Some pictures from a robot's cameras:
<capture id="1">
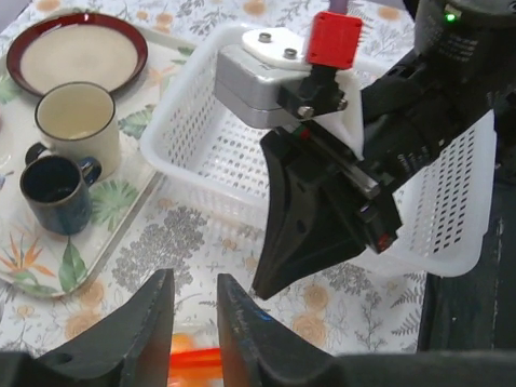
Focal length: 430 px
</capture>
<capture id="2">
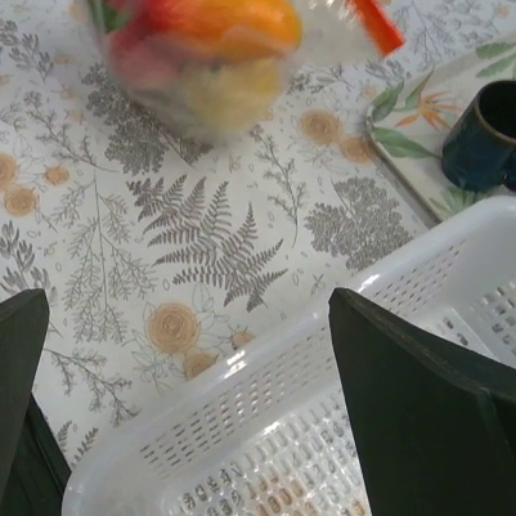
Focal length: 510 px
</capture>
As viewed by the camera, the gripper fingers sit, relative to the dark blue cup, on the left.
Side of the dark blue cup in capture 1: left.
